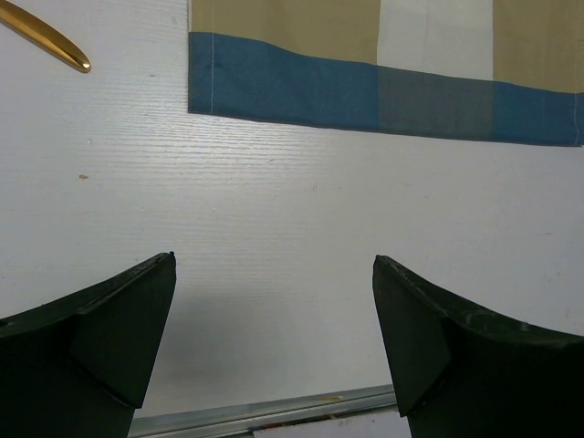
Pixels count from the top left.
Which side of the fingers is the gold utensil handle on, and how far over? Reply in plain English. Roughly 7.9 inches left for the gold utensil handle.
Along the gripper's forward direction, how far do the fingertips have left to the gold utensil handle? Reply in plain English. Around 8.2 inches to go.
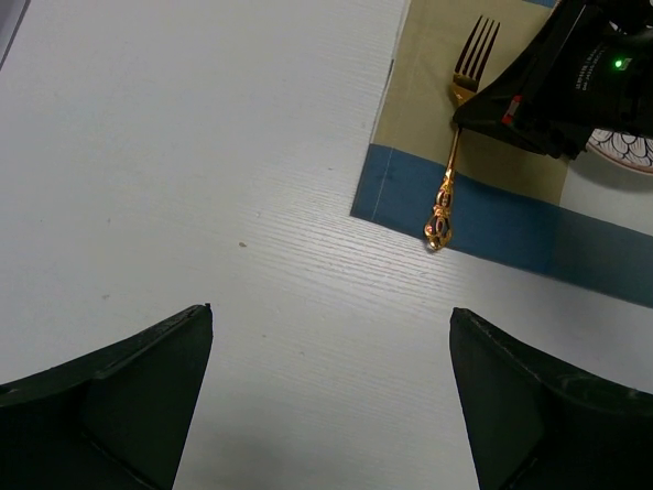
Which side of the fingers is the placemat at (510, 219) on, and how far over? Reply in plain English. Roughly 6.0 inches right for the placemat.
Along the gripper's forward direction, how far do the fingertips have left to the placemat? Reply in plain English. Around 7.8 inches to go.
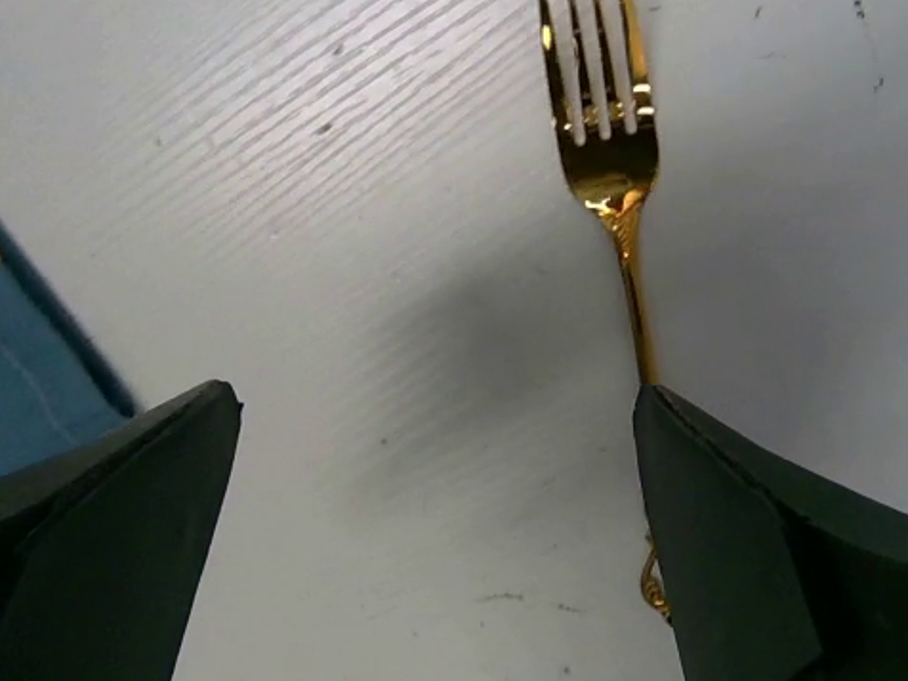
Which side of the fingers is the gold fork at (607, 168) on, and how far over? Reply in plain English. Roughly 1.7 inches right for the gold fork at (607, 168).
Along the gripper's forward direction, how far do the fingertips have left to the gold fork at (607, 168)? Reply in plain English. Around 3.1 inches to go.
